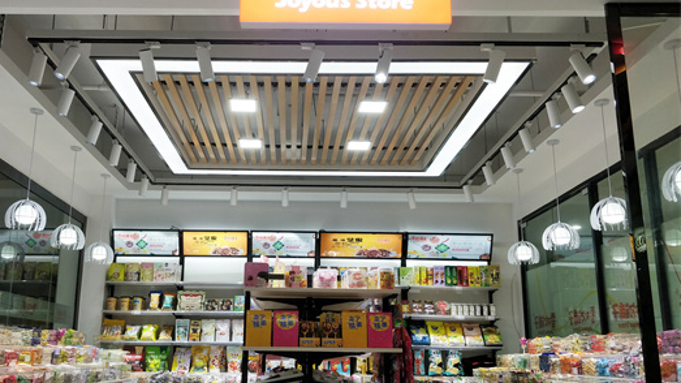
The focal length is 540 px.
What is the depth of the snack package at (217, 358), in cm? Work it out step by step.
Endpoints: (217, 345), (217, 371)
Physical span ≈ 33.9 cm
Apparent span = 371 - 345 = 26 px
Depth = focal length * physical span / apparent span = 540 * 33.9 / 26 = 704.1 cm
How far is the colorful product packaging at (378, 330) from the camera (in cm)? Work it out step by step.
Endpoints: (380, 312), (380, 348)
Physical span ≈ 21.5 cm
Apparent span = 348 - 312 = 36 px
Depth = focal length * physical span / apparent span = 540 * 21.5 / 36 = 322.5 cm
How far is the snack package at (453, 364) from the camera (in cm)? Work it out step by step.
Endpoints: (454, 350), (454, 375)
Physical span ≈ 31.1 cm
Apparent span = 375 - 350 = 25 px
Depth = focal length * physical span / apparent span = 540 * 31.1 / 25 = 671.8 cm
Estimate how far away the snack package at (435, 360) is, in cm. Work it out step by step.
Endpoints: (436, 348), (435, 375)
Physical span ≈ 35.1 cm
Apparent span = sqrt((436 - 435)^2 + (375 - 348)^2) = 27 px
Depth = focal length * physical span / apparent span = 540 * 35.1 / 27 = 702.0 cm
